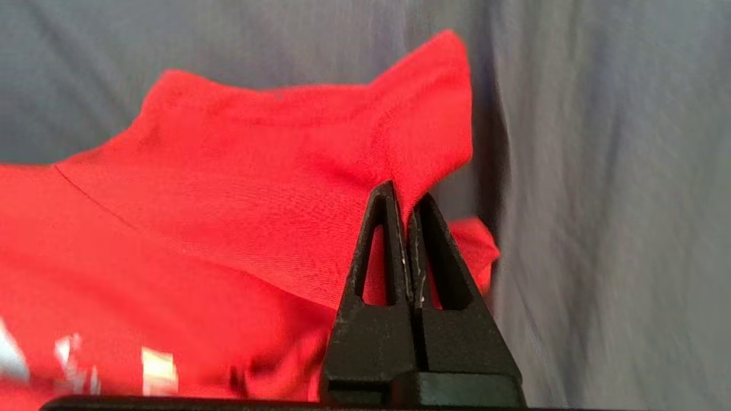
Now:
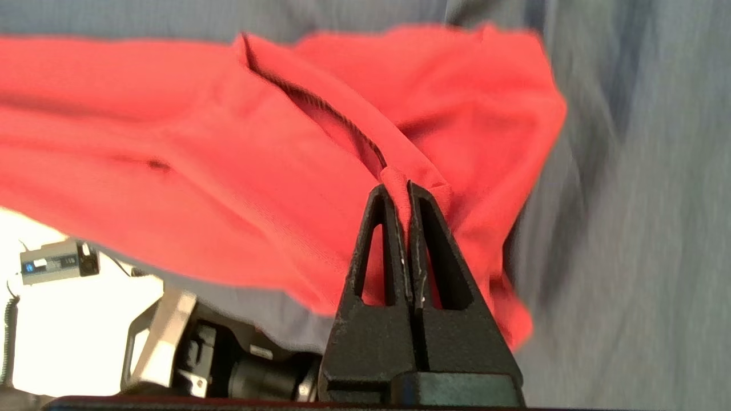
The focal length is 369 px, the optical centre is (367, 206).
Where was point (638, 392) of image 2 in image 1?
out of view
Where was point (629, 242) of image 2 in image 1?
out of view
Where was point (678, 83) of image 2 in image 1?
[626, 372]
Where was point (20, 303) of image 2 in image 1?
out of view
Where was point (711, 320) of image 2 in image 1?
out of view
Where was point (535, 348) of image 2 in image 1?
out of view
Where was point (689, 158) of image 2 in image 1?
out of view
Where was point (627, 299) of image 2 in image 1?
out of view
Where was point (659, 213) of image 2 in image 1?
out of view
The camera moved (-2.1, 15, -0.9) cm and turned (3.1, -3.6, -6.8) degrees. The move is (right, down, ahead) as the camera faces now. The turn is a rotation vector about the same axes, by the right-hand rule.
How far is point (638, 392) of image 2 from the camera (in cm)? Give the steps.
In image 1: out of view, so can't triangulate
Estimated depth ≈ 17.6 cm
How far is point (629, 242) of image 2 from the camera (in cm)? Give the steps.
In image 1: out of view, so can't triangulate
Estimated depth ≈ 16.5 cm
